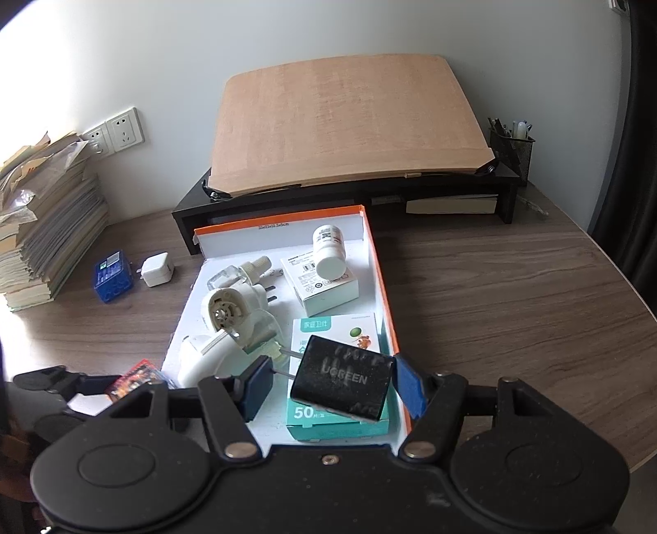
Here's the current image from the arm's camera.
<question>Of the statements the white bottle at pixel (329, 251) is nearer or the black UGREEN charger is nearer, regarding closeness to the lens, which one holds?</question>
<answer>the black UGREEN charger is nearer</answer>
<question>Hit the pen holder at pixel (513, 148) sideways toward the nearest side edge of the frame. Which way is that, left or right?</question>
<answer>right</answer>
